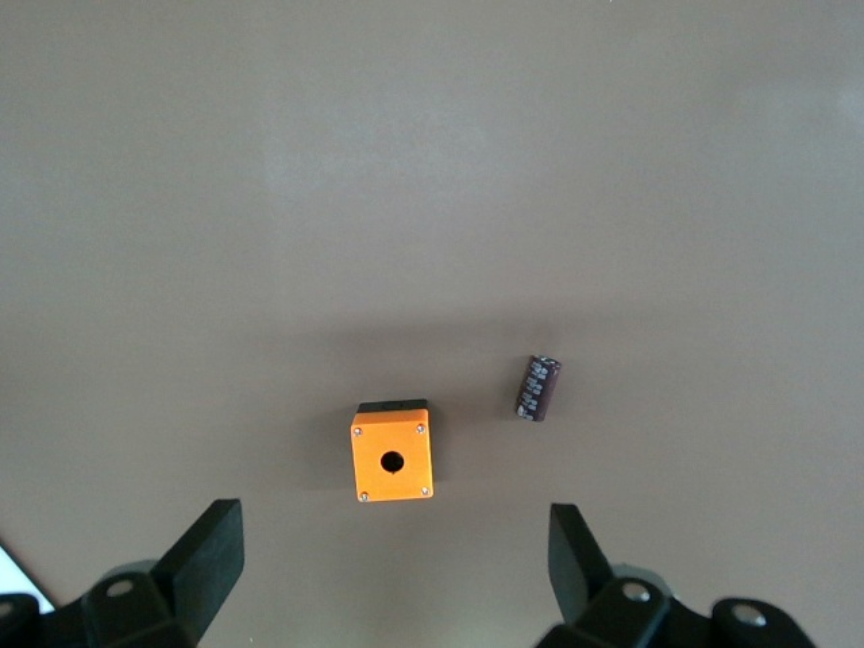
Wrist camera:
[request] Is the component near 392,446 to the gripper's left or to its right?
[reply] left
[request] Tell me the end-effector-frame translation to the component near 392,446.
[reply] 1.0 inches to the left, 3.5 inches down and 12.3 inches forward
